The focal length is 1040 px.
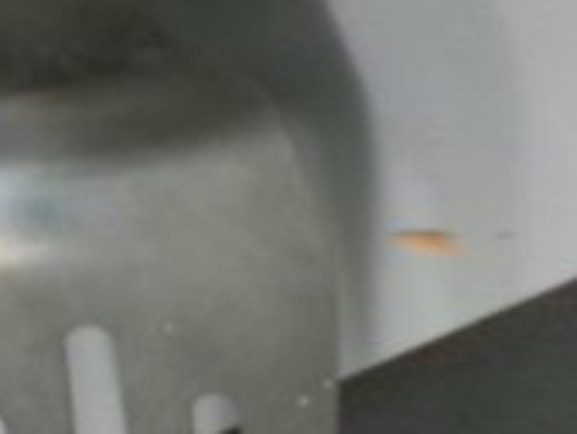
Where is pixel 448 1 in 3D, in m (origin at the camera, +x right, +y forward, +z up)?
(0.014, 0.094, 0.019)

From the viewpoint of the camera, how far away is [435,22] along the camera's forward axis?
0.095m

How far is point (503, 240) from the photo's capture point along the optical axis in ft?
0.377

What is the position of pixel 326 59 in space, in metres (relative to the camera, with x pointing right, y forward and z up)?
(0.003, 0.096, 0.014)

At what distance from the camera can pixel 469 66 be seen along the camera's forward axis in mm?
99

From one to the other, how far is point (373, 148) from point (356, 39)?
0.042ft

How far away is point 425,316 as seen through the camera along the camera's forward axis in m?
0.121

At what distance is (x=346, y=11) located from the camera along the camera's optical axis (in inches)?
3.67

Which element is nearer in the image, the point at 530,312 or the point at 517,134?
the point at 517,134

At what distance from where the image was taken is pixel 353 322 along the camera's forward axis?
0.393 feet

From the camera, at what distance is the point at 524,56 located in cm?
10.0

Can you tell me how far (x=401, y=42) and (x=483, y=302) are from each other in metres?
0.038

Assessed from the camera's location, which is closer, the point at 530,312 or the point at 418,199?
the point at 418,199

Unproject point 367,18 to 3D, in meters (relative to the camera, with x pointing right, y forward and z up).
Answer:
(0.007, 0.094, 0.018)

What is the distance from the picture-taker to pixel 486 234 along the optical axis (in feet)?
0.373

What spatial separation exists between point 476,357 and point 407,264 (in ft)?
0.668

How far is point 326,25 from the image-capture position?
0.307 ft
